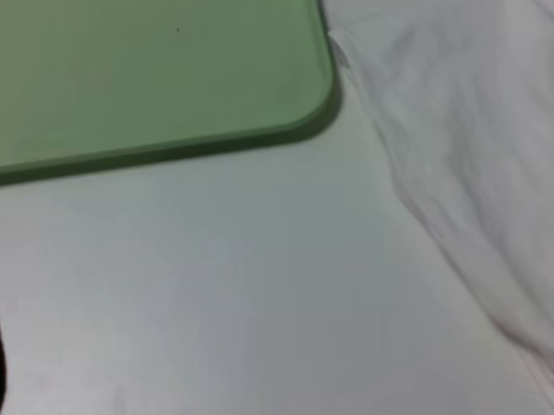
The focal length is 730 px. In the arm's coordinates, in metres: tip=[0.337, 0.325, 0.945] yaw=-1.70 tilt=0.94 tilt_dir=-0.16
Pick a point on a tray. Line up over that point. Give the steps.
Tray: pixel (100, 11)
Where the gripper would land: below the image
Offset right in the image: about -0.097 m
Offset up in the image: about 0.261 m
Image right, in the arm's axes = (cos(yaw), sin(yaw)) = (cos(-1.70), sin(-1.70)) = (-0.129, -0.992)
Image up, in the arm's axes = (-sin(yaw), cos(yaw)) = (0.992, -0.129)
Move = offset right * image right + offset up * image up = -0.097 * (-0.129, -0.992) + 0.261 * (0.992, -0.129) = (0.271, 0.063) m
Target = tip + move = (0.337, 0.325) + (0.271, 0.063) = (0.608, 0.388) m
Distance to move = sqrt(0.271^2 + 0.063^2) = 0.278 m
Lined up before moving (within 0.02 m)? 0.278 >= 0.02, so no
